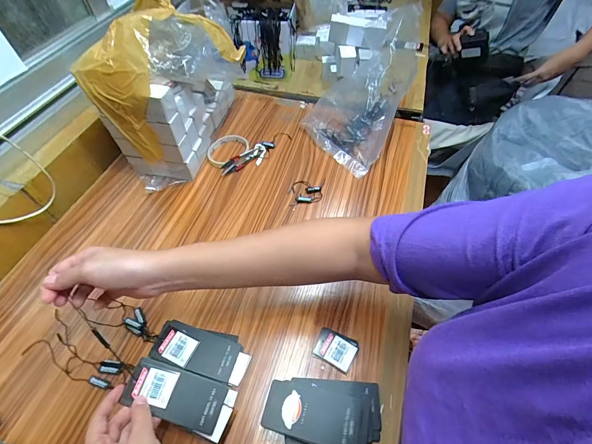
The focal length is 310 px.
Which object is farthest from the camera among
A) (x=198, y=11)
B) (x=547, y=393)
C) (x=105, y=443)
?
(x=198, y=11)

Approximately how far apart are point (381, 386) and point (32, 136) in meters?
0.721

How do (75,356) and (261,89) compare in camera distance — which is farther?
(261,89)

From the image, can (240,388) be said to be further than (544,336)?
Yes

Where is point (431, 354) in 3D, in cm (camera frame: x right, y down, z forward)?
(12.0, 11.7, 27.1)

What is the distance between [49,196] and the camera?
0.532 metres

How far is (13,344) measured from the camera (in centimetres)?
42.2

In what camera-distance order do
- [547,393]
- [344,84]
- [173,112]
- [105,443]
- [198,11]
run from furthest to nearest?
[344,84] → [198,11] → [173,112] → [105,443] → [547,393]

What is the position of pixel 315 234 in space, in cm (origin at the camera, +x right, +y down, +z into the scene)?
(2.1, 1.4, 33.9)

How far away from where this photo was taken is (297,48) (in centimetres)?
81.7

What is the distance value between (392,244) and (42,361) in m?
0.473

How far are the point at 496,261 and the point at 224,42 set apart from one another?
1.825ft

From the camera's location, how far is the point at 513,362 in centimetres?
20.2

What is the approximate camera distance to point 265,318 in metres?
0.441

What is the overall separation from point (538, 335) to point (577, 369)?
2.7 centimetres

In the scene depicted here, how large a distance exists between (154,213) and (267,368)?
0.353m

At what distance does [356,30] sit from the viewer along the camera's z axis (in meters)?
0.684

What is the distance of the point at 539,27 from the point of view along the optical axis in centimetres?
91.8

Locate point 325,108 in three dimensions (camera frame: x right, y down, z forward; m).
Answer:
(0.066, -0.249, 0.676)

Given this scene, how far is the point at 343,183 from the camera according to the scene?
0.589m

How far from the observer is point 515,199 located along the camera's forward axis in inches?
9.94

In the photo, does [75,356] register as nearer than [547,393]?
No

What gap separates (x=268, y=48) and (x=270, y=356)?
66.4 cm
